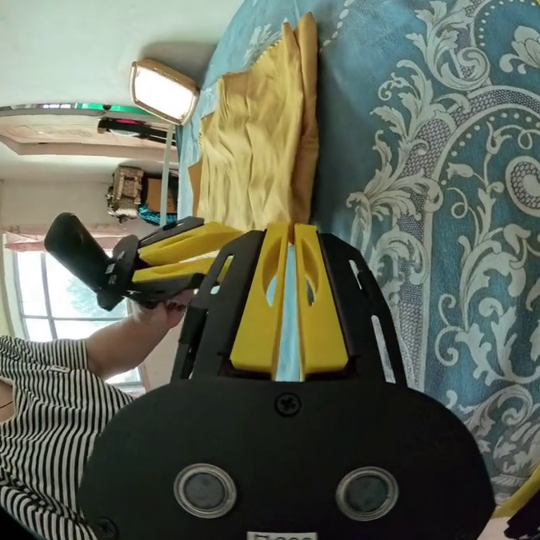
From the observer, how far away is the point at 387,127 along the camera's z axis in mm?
124

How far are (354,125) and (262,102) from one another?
7.44 inches

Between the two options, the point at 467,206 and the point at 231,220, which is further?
the point at 231,220

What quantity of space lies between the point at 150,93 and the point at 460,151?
3.791 ft

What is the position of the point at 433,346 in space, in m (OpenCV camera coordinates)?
(0.098, 0.051, 0.113)

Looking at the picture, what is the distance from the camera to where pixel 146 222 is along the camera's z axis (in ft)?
8.883

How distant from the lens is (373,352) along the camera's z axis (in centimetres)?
6.3

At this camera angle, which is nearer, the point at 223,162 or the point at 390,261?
the point at 390,261

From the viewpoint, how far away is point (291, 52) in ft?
0.605

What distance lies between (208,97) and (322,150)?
662mm

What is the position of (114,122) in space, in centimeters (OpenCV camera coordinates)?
(-92.0, -78.7, 91.7)

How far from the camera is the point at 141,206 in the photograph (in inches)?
81.76

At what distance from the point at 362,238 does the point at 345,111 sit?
11.3 centimetres

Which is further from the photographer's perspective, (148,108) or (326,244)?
(148,108)

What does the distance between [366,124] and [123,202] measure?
7.914 ft

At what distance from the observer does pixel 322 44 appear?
156mm

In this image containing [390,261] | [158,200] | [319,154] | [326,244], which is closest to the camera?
[326,244]

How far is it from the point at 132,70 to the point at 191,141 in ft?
1.343

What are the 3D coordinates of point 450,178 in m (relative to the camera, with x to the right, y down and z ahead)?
(0.104, -0.049, 0.095)

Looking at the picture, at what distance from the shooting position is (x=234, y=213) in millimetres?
381

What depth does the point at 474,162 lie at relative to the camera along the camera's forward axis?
0.079 meters

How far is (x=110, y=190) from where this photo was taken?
204.2cm

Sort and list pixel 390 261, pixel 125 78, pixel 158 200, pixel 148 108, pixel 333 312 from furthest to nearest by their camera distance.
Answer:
1. pixel 158 200
2. pixel 148 108
3. pixel 125 78
4. pixel 390 261
5. pixel 333 312
